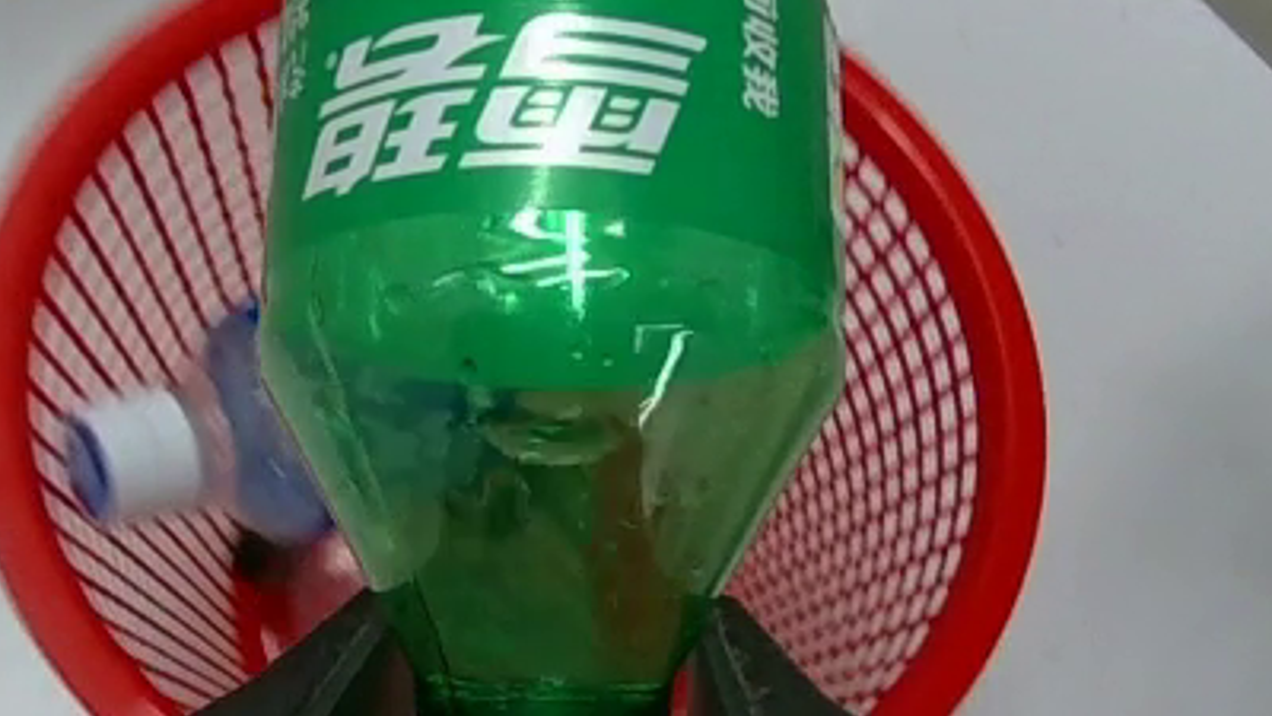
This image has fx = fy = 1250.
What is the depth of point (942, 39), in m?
0.636
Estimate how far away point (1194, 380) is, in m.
0.584
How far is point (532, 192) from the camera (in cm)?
11.6
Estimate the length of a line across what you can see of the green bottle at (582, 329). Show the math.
True span ≈ 5.9 cm
Endpoints: (262, 329), (837, 329)
Apparent span = 837 - 262 = 575 px
